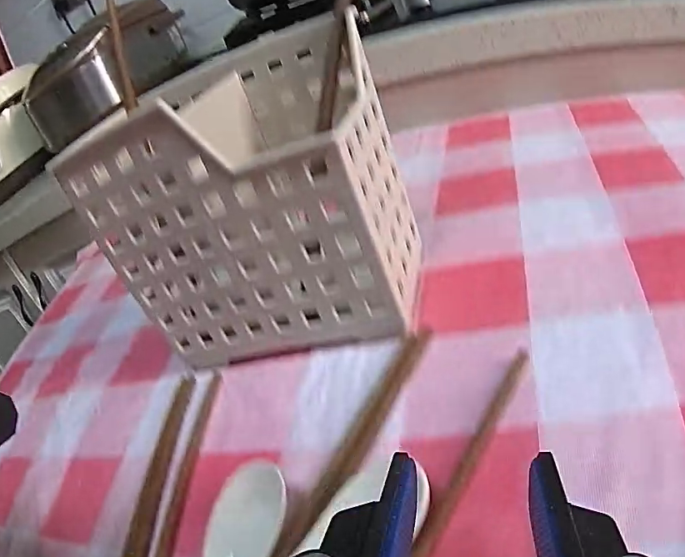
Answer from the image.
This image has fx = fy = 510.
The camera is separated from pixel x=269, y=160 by 20.1 centimetres.
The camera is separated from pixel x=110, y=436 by 28.9 centimetres.
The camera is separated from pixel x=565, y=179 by 32.3 centimetres.
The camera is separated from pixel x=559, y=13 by 38.0 centimetres.
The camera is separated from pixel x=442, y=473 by 18.3 centimetres.
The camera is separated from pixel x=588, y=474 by 15.6 centimetres.
